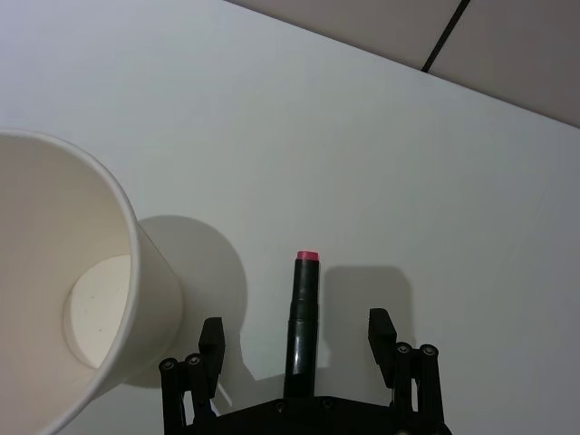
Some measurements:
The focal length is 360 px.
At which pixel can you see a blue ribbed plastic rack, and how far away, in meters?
I'd need a view that shows the blue ribbed plastic rack, and this one doesn't.
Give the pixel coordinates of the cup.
(x=152, y=294)
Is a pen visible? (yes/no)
Yes.
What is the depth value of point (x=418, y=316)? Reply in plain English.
Looking through the camera, point (x=418, y=316) is about 0.215 metres away.
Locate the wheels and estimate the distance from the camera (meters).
No wheels in view, so I can't say.
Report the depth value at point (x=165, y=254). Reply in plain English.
From the lens, point (x=165, y=254) is about 0.222 metres away.
